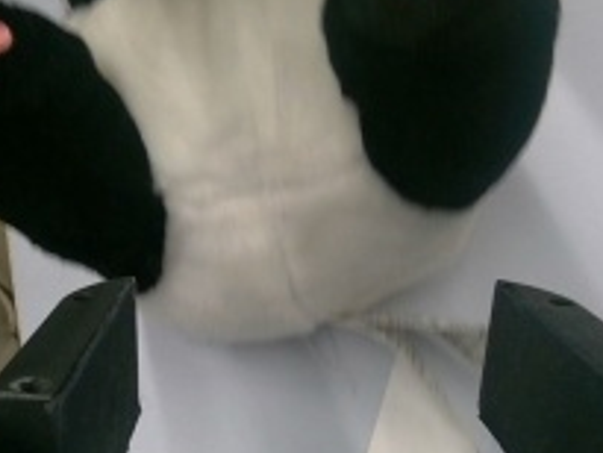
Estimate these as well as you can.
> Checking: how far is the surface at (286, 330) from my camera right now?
19.2 centimeters
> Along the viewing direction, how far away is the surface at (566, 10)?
30.2 centimeters
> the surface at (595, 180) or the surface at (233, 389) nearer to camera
The surface at (233, 389)
